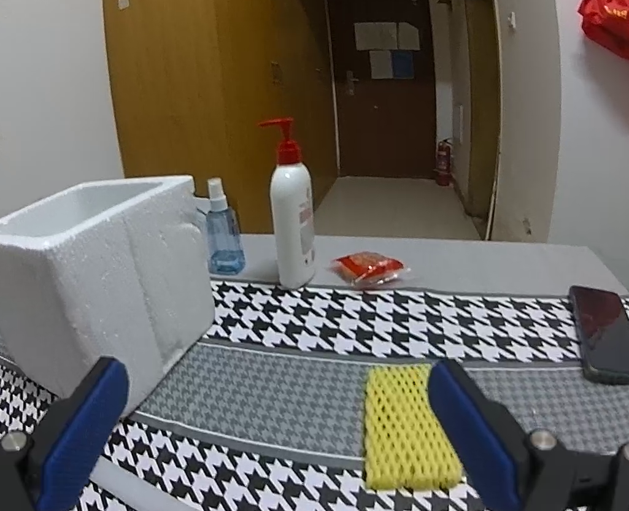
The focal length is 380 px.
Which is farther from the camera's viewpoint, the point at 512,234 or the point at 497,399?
the point at 512,234

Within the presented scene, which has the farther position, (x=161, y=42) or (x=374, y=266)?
(x=161, y=42)

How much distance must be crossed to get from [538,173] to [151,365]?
4.973 ft

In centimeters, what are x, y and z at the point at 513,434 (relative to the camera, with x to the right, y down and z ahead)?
(4.8, 4.1, 7.2)

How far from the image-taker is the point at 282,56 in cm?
203.0

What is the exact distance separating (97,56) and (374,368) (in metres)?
1.733

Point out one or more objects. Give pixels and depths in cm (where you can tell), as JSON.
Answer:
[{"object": "yellow foam net sleeve", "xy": [405, 429]}, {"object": "blue spray bottle", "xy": [224, 235], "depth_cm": 48.5}, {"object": "white pump bottle", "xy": [294, 223], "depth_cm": 42.0}, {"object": "red packet", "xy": [368, 268], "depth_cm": 44.7}, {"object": "black phone", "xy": [607, 334]}]

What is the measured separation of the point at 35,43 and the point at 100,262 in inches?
55.66

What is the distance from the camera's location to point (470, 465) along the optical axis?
0.255 feet

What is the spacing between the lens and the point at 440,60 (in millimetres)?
3240

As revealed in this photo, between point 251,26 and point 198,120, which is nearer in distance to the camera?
point 198,120

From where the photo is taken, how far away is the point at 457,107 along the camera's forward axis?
308.3cm

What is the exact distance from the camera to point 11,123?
0.948 m

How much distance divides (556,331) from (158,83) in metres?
1.628

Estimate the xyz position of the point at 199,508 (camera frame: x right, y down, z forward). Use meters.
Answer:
(-0.071, 0.166, 0.197)

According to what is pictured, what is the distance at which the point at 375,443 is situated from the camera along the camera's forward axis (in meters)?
0.233

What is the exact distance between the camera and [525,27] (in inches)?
46.95

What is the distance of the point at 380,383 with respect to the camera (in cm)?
28.7
